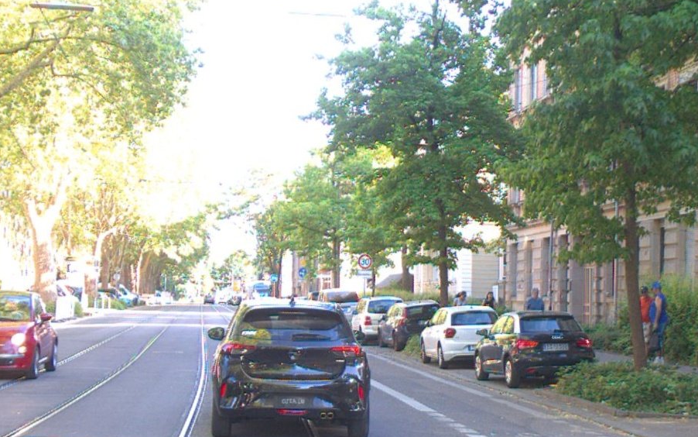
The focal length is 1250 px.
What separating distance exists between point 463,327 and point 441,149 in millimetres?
6220

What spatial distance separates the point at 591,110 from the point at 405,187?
51.6ft

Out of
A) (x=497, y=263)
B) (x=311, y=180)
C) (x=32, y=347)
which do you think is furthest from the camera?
(x=311, y=180)

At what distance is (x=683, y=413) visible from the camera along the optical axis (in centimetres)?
1761

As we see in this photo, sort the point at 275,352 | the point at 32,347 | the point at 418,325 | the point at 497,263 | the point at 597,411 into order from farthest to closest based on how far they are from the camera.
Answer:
the point at 497,263
the point at 418,325
the point at 32,347
the point at 597,411
the point at 275,352

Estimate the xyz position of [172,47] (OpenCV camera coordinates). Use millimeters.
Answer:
(-5721, -5248, 40851)

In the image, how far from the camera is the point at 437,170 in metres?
33.8

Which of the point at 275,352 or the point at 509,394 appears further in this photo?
the point at 509,394

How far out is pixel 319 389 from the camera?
41.0 feet

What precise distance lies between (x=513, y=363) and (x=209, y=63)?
23568 mm

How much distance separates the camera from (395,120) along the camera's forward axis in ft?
119

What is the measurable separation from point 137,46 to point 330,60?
754cm

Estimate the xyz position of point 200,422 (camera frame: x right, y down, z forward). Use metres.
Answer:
(-1.79, 2.33, 14.92)

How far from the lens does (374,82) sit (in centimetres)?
3417

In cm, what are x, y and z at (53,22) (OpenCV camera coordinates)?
(-934, -588, 4002)

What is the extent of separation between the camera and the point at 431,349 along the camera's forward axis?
31825mm

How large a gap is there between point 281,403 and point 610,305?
27.8 meters

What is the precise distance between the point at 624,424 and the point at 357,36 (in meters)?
19.2

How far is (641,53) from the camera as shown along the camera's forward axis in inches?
758

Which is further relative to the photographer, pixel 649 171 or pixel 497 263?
pixel 497 263

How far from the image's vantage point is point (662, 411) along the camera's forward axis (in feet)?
58.3

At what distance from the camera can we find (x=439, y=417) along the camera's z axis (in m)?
16.3
